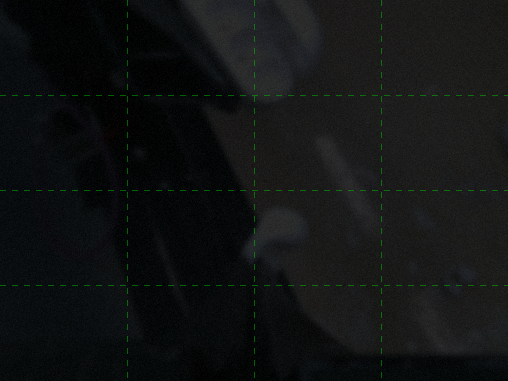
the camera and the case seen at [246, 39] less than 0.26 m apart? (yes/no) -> Yes
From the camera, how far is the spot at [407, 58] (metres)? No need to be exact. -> Around 0.48 m
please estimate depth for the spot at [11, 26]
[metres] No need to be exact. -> Around 0.39 m
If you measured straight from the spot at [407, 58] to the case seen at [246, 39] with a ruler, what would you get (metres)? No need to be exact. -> Around 0.36 m
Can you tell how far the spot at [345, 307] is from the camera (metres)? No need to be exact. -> Around 0.39 m
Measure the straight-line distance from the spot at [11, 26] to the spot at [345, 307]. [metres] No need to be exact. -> Around 0.39 m
